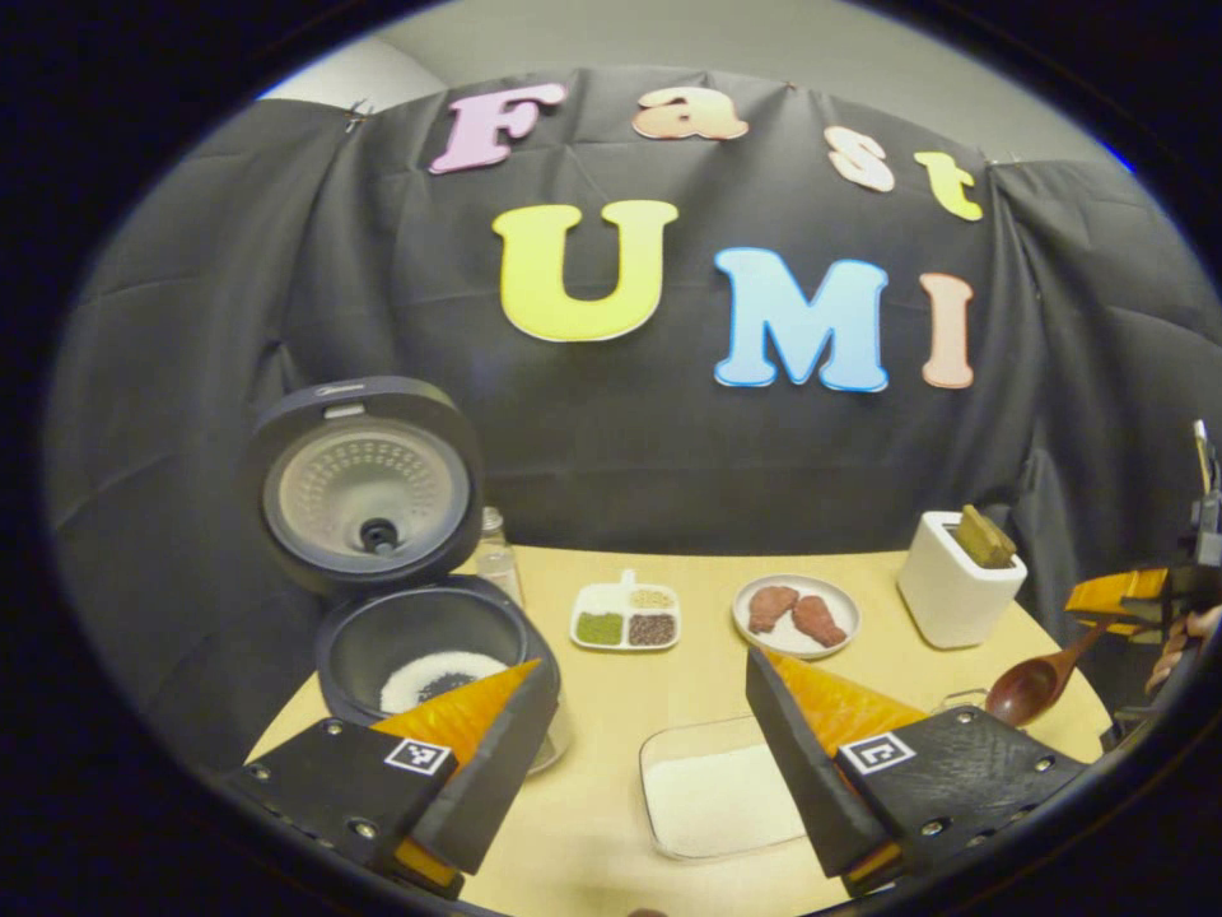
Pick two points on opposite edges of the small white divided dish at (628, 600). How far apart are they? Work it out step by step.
Actual span ~ 17.3 cm
Edges: (573, 610), (679, 610)
Span in the image = 679 - 573 = 106 px
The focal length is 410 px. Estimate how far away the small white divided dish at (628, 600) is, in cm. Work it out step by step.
Depth = focal length * actual span / span in the image = 410 * 17.3 / 106 = 66.9 cm
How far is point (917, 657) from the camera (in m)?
0.47
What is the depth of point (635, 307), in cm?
72.8
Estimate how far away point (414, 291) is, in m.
0.68
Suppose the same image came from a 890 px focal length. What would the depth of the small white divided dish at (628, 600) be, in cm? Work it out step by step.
Depth = focal length * actual span / span in the image = 890 * 17.3 / 106 = 145.3 cm
